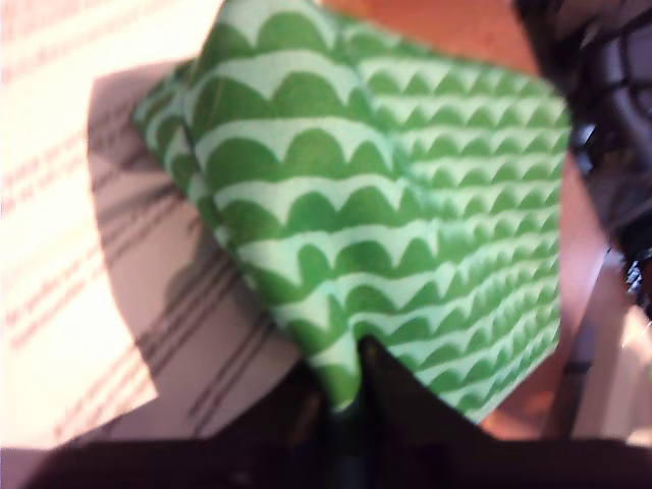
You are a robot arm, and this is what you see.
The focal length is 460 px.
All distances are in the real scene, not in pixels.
Measured point to point, point (351, 86) and point (472, 345) are 10.3 cm apart.
Measured point to point, point (60, 379) and point (272, 367) are 6.4 cm apart.
Measured point to point, point (326, 148) and point (96, 88) are 7.4 cm apart.
The depth of point (96, 88) is 13.4 cm.
From the look of it, point (60, 379) is 11.5 cm from the camera.
The z-distance from the camera to point (472, 345) is 16.9 cm.
Measured from the camera, point (398, 295) is 13.8 cm away.
The camera sees point (272, 367) at a depth of 15.8 cm.
